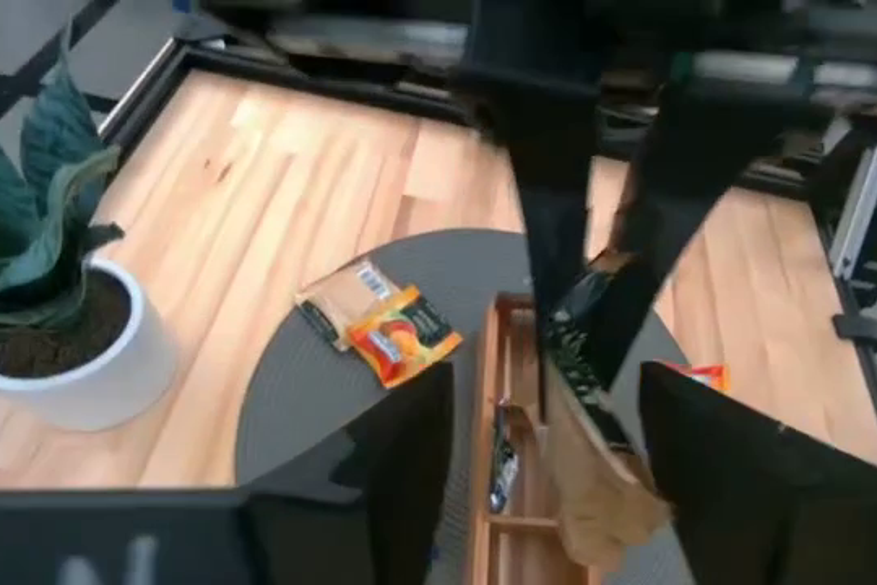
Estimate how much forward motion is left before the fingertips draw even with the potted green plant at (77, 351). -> That'd be 18.2 cm.
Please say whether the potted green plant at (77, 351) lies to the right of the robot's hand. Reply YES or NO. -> NO
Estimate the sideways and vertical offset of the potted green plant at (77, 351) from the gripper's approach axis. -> The gripper should go 26.3 cm to the left and 8.1 cm down.
